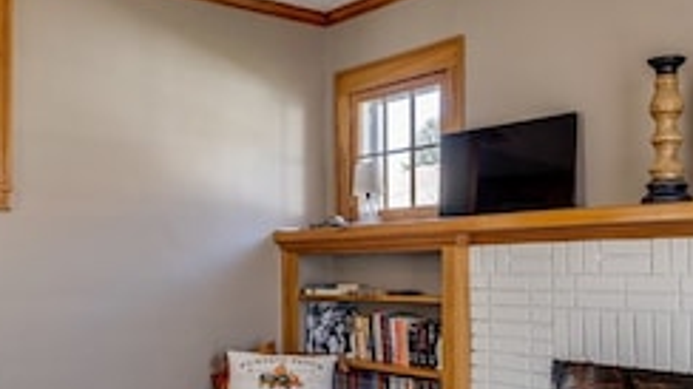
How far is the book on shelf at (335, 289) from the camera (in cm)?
450.4
